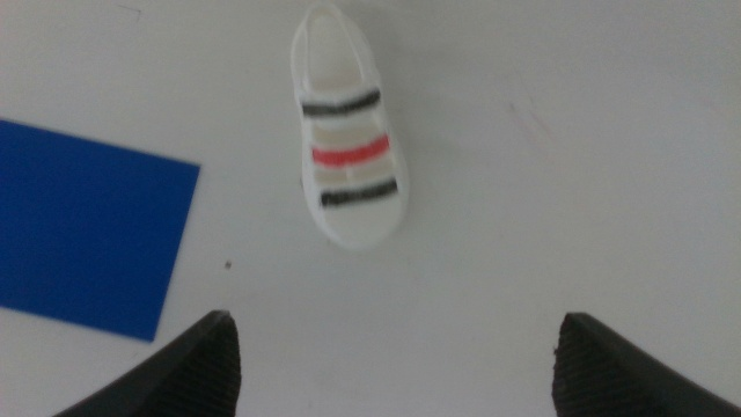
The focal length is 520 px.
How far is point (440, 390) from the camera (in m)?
0.30
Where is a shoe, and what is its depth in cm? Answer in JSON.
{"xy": [353, 173], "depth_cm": 27.9}
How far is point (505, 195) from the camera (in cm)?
31.3
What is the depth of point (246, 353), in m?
0.30
